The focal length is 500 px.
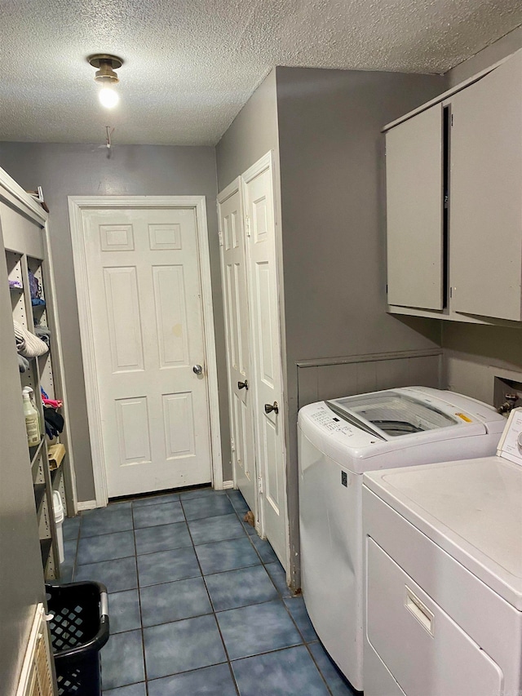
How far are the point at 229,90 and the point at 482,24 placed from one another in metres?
1.09

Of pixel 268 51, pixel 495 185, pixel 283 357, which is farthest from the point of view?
pixel 283 357

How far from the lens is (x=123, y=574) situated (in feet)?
8.62

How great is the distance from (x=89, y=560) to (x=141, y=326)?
146 centimetres

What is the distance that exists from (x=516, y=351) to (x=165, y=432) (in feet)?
7.82

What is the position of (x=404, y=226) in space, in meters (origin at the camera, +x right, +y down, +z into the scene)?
(0.61, -0.51, 2.11)

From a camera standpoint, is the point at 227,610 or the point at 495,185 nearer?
the point at 495,185

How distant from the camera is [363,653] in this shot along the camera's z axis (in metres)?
1.71

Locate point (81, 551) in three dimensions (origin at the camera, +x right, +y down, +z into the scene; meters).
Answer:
(-1.02, 1.17, 2.85)

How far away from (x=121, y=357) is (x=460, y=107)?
249 centimetres

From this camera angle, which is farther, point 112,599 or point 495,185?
point 112,599

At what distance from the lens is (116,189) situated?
10.4 ft

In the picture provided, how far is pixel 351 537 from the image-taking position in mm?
1689

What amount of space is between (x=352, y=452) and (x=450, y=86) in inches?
66.2

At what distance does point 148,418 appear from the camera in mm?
3477

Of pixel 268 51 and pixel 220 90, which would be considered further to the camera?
pixel 220 90

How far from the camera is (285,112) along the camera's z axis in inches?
82.7

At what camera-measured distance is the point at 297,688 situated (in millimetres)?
1869

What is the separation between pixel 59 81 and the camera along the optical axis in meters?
2.10

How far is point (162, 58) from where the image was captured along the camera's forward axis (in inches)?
75.9

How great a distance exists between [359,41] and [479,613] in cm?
189

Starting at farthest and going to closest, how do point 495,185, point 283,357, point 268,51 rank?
point 283,357 → point 268,51 → point 495,185

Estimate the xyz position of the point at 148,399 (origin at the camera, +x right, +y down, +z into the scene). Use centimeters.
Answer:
(-78, 36, 345)
